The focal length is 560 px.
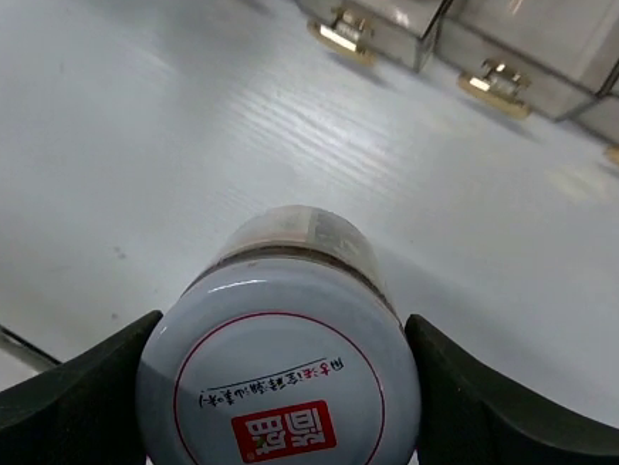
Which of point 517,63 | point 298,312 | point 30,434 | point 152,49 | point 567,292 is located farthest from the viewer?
point 152,49

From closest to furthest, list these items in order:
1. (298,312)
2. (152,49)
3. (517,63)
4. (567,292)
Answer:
(298,312)
(517,63)
(567,292)
(152,49)

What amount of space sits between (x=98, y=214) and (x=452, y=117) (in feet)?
0.73

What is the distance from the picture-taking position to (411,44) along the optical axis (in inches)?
10.80

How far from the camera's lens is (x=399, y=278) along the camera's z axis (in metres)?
0.32

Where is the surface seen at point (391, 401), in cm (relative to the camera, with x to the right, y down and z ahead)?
(1.6, 3.4, 11.0)

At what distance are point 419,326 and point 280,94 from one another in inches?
8.94

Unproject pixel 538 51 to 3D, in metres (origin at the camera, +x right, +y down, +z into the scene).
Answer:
(0.124, -0.098, 0.305)

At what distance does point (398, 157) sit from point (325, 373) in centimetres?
22.6

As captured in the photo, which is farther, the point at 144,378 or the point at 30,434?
the point at 144,378

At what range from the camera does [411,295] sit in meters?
0.32

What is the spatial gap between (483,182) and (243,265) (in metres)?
0.23

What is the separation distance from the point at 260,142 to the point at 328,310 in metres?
0.24

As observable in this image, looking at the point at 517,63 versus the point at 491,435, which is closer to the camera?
the point at 491,435

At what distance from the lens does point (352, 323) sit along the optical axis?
0.11 meters

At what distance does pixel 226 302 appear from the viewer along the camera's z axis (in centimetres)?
10.8

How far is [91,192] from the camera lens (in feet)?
1.15

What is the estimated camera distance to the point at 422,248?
318 mm

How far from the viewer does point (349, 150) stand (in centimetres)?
32.3

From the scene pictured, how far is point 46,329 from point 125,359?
0.28 metres

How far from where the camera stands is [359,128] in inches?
12.68

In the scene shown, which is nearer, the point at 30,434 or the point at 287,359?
the point at 30,434

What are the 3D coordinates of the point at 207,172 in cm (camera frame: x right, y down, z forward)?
(-6.1, -3.6, 33.7)
